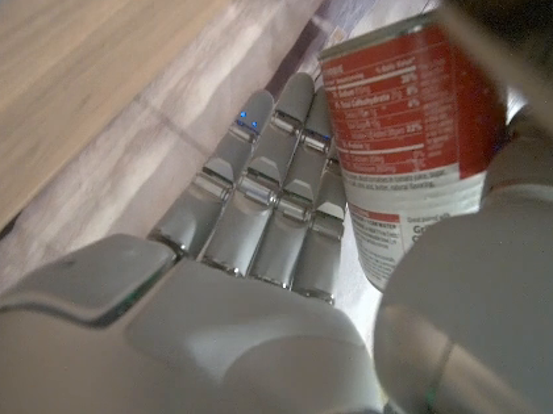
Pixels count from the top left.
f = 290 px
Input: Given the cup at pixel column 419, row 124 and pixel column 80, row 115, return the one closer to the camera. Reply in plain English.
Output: The cup at pixel column 419, row 124, by the look of it.
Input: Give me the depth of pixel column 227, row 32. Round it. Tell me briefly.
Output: 20in from the camera.
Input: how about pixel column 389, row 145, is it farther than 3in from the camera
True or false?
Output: true
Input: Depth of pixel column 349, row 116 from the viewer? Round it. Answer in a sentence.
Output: Pixel column 349, row 116 sits about 4in away.
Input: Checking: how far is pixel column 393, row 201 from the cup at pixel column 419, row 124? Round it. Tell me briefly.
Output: Around 1in.
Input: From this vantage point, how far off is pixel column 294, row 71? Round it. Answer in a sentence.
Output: The depth is 21in.
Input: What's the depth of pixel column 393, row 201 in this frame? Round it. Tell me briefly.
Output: 4in, roughly.
